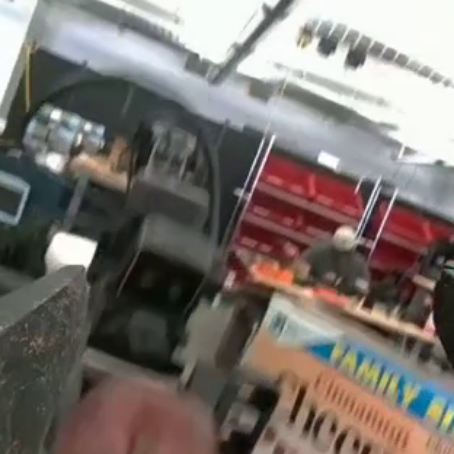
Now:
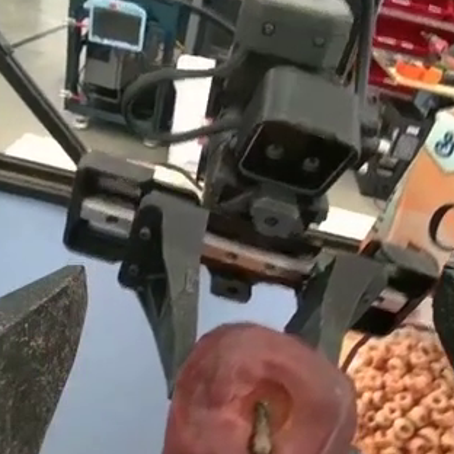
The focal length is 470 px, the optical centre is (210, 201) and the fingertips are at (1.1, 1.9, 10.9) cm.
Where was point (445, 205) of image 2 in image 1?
[280, 374]
